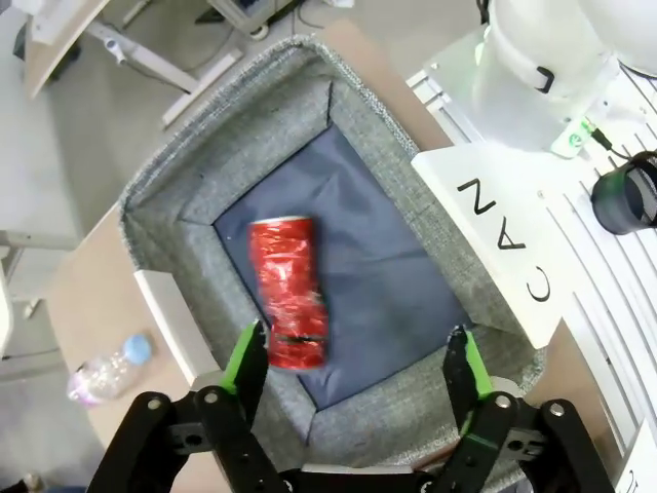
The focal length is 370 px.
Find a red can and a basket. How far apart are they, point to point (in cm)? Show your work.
Red can: pixel (288, 293), depth ≈ 30.2 cm
Basket: pixel (176, 189), depth ≈ 31.8 cm
Gap across the image ≈ 14.0 cm
Depth gap = 31.8 − 30.2 = 1.6 cm
Total distance = √(gap across the image² + depth gap²) = √(14.0² + 1.6²) = 14.1 cm
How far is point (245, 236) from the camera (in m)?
0.356
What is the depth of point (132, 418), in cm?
9.0
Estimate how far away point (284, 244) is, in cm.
31.1
